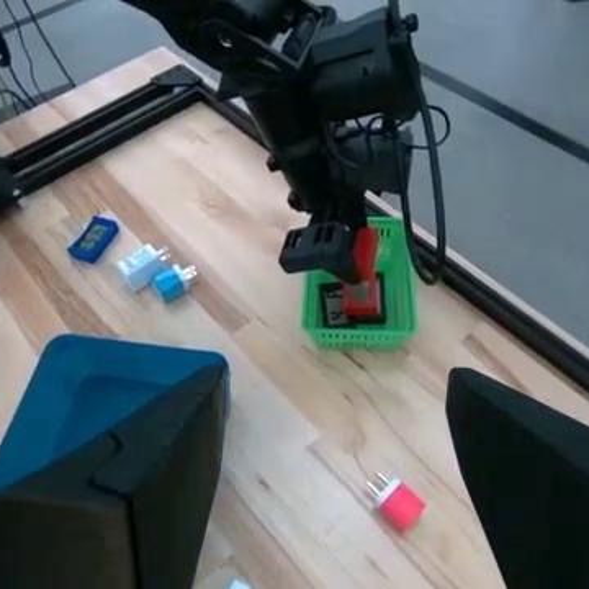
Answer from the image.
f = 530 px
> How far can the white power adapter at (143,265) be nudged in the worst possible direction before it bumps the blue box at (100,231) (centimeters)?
6.1
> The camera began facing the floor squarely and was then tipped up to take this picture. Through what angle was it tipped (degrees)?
34
